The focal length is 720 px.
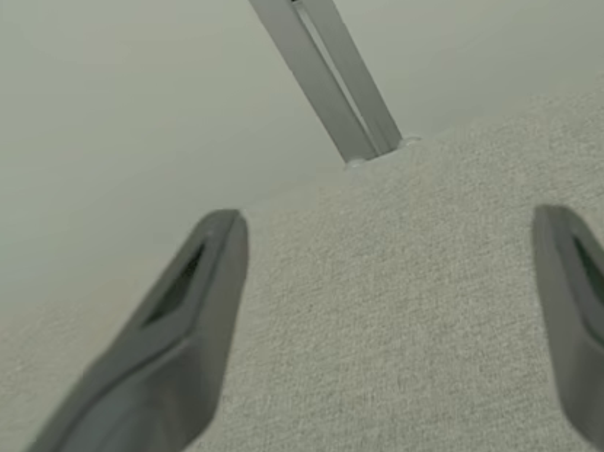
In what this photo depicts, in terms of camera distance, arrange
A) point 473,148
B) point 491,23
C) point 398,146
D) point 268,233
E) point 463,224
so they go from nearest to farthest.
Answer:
point 463,224 < point 473,148 < point 268,233 < point 491,23 < point 398,146

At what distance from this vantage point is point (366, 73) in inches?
30.30

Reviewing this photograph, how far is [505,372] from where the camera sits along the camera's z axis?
276mm

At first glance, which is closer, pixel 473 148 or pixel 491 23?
pixel 473 148

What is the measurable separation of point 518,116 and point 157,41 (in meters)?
0.467

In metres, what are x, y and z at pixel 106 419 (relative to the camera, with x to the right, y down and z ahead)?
(-0.020, 0.020, 0.077)

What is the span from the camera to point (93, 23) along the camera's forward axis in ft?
2.575

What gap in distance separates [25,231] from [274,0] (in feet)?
1.514

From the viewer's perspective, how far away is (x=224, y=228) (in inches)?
4.14

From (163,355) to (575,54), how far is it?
28.45 inches

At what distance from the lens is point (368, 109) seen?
793 millimetres

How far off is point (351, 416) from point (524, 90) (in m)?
0.545

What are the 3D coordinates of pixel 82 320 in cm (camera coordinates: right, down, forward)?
(-15.1, 6.5, 52.0)

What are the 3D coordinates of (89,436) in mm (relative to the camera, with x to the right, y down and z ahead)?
(-21, 21, 75)

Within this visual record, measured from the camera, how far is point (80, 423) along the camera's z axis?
76 millimetres

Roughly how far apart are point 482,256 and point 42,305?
381mm

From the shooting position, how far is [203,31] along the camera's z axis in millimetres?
771

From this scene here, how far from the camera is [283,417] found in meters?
0.321

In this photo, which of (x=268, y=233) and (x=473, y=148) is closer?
(x=473, y=148)

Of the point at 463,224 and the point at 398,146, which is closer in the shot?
the point at 463,224

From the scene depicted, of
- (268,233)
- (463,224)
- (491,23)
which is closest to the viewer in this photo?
(463,224)

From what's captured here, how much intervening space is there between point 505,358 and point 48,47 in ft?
2.253

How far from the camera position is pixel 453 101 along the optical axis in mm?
769
